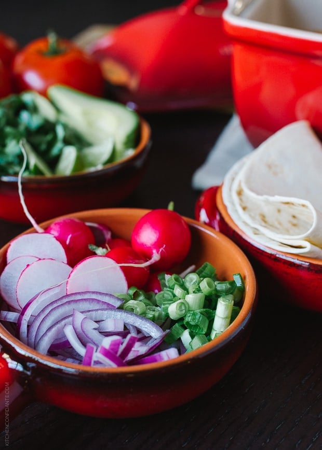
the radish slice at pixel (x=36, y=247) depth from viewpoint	0.431m
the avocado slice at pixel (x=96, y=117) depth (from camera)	0.559m
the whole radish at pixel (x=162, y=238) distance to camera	0.431m
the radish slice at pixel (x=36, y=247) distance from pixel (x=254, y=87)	0.183m
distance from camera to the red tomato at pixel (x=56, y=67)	0.641m
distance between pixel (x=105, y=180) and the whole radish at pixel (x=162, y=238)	0.087m
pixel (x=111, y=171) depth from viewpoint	0.504m
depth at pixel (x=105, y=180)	0.503m
